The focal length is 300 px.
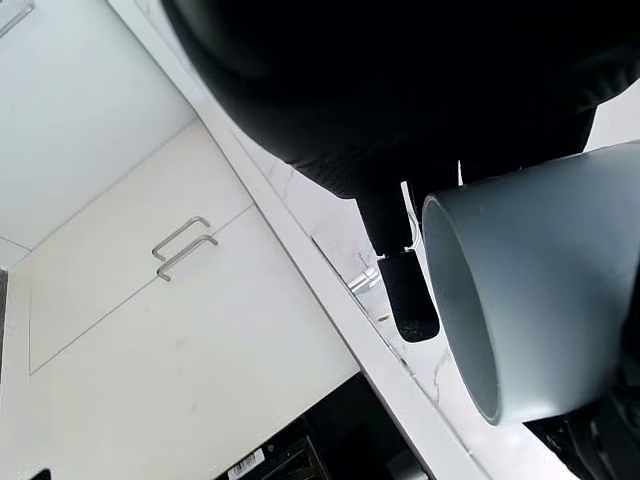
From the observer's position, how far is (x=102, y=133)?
638 millimetres

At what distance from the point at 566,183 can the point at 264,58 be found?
0.210 feet

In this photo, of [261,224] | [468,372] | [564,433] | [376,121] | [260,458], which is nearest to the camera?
[376,121]

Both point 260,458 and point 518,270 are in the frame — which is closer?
point 518,270

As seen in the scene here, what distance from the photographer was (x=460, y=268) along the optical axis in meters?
0.102

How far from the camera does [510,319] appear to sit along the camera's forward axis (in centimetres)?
6.2

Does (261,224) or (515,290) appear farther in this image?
(261,224)

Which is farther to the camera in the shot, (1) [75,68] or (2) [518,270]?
(1) [75,68]

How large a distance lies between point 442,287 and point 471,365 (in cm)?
3.3

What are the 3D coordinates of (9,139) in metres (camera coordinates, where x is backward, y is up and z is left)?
(-0.623, 0.236, 0.684)

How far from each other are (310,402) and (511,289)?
381mm

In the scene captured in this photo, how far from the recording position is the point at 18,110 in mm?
642

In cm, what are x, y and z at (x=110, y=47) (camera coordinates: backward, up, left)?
(-71.4, 48.5, 53.3)

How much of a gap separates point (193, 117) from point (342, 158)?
29.00 inches

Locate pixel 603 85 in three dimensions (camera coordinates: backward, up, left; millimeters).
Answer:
(-51, 28, -46)

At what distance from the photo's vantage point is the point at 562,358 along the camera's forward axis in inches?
2.39

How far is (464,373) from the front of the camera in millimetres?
106

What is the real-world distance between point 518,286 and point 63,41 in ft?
3.264

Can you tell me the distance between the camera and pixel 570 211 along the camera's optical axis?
0.061 metres

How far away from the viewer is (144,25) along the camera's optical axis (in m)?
0.686

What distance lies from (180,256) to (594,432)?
0.614 m

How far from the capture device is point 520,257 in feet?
0.202

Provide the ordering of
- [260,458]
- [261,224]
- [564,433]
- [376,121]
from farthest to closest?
[261,224]
[260,458]
[564,433]
[376,121]
